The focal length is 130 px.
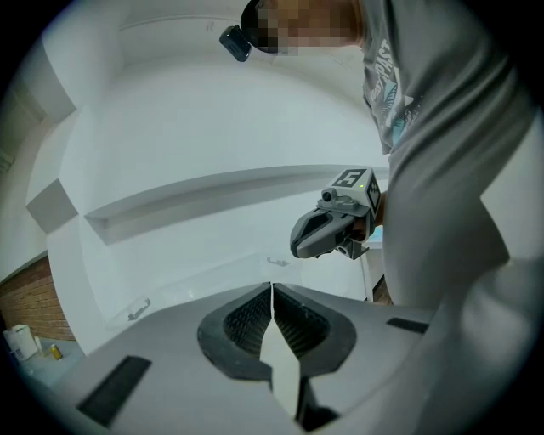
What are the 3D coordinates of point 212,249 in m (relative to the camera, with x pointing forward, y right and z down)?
(0.662, -0.329, 0.170)

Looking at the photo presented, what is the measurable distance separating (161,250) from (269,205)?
67.8cm

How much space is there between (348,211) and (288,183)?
75.2 cm

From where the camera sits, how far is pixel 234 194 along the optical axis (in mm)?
739

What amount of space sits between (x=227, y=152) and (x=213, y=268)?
625 millimetres

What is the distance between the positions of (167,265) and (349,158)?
1.597 m

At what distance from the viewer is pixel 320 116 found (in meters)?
0.912

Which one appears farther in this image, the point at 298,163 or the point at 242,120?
the point at 298,163

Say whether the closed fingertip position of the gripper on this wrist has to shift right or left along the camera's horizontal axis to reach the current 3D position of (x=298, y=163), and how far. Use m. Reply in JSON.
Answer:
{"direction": "right", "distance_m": 0.159}

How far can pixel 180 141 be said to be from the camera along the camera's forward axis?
48.5 centimetres

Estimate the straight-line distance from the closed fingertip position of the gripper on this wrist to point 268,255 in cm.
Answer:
69.9

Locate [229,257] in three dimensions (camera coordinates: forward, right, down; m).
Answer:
(0.696, -0.242, 0.219)

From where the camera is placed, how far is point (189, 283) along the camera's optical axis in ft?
1.925

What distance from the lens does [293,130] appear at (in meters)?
0.768

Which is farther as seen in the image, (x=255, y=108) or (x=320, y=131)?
(x=320, y=131)

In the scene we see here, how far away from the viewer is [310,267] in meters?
0.840

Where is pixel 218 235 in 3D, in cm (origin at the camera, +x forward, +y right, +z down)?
(68.3, -29.9, 9.6)

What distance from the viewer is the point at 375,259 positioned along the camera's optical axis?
115.5 centimetres

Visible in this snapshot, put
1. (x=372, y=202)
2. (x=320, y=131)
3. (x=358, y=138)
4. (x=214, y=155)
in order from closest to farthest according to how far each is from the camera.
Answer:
(x=372, y=202), (x=214, y=155), (x=320, y=131), (x=358, y=138)

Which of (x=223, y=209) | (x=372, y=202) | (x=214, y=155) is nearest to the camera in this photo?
(x=372, y=202)

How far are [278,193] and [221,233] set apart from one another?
17.69 inches

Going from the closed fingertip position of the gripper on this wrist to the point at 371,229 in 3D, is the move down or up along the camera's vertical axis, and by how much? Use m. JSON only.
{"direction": "up", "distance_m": 0.034}

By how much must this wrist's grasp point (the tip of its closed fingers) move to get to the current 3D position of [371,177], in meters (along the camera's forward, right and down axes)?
(0.067, 0.158, -0.123)

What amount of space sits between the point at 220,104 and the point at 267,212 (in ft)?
2.346

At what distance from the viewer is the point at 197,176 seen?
527 millimetres

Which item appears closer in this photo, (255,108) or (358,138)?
(255,108)

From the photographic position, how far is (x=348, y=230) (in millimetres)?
187
